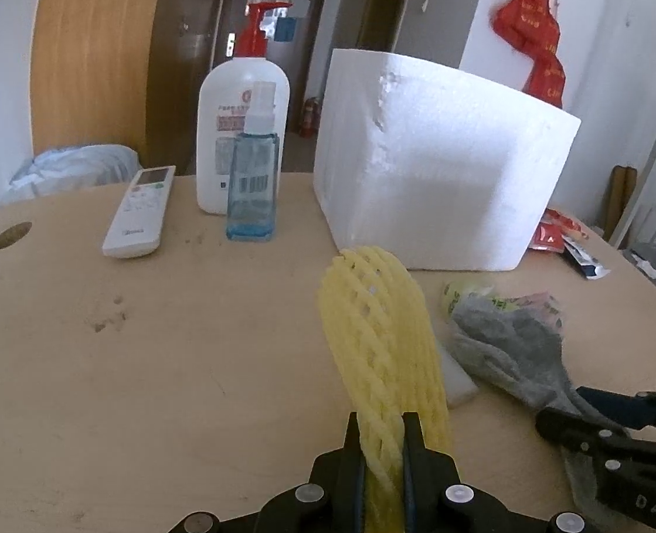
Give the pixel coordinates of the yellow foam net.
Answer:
(380, 345)

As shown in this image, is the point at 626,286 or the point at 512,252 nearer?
the point at 512,252

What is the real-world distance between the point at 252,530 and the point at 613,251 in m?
0.617

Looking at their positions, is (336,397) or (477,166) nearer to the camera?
(336,397)

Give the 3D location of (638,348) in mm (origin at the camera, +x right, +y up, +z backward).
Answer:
(296, -65, -245)

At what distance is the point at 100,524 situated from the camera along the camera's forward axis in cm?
10.1

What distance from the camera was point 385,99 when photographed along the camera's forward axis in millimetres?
205

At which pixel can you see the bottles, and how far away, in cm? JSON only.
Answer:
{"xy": [245, 116], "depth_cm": 25.6}

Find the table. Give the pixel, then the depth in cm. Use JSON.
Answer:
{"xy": [87, 362], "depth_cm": 17.3}

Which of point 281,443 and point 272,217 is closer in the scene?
point 281,443

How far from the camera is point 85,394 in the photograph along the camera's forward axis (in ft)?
0.509

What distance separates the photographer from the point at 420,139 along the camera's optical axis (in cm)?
22.1

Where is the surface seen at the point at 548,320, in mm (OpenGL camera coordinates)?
(148, -32, -209)

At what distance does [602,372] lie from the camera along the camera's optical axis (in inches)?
8.33

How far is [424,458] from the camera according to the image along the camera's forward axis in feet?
0.269

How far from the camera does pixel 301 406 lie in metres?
0.170

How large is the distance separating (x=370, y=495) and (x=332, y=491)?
0.64 inches

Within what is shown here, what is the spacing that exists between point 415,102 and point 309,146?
340.4cm

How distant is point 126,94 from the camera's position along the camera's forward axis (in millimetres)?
1204
